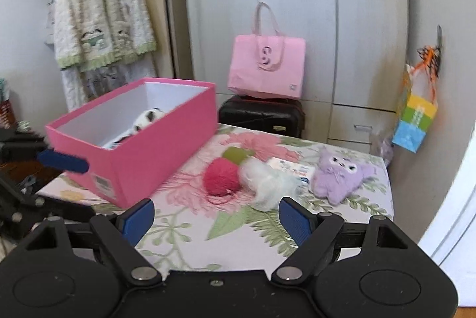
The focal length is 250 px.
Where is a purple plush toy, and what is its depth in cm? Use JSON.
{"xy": [337, 177], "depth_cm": 32.9}
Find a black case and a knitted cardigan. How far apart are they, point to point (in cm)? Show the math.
Black case: at (273, 116), depth ~ 96.0 cm
Knitted cardigan: at (103, 26), depth ~ 99.4 cm
Offset across the image ~ 89.9 cm
Depth offset = 99.4 - 96.0 = 3.4 cm
Distance = sqrt(offset across the image**2 + depth offset**2) = sqrt(89.9**2 + 3.4**2) = 90.0 cm
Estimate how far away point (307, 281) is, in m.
0.053
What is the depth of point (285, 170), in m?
0.370
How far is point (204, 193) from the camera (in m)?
0.371
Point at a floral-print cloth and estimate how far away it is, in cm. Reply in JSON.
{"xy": [198, 230], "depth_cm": 30.6}
